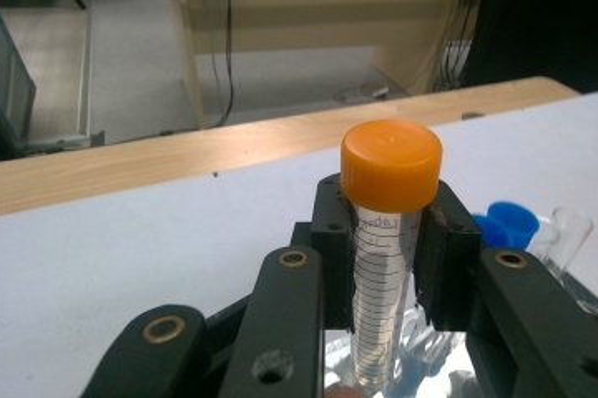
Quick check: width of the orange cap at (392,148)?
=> 2.4 centimetres
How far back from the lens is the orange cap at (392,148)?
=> 8.6 centimetres
